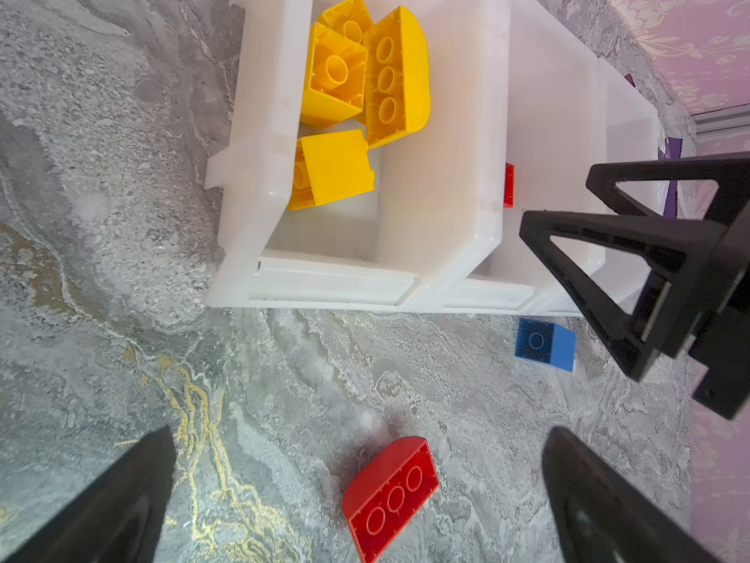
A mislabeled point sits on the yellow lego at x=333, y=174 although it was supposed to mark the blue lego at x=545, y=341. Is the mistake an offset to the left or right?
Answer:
left
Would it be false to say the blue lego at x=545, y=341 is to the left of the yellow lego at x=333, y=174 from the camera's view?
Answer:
yes
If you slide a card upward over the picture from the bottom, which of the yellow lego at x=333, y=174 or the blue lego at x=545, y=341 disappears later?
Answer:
the yellow lego
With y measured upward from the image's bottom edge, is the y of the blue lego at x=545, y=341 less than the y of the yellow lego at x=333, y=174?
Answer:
yes
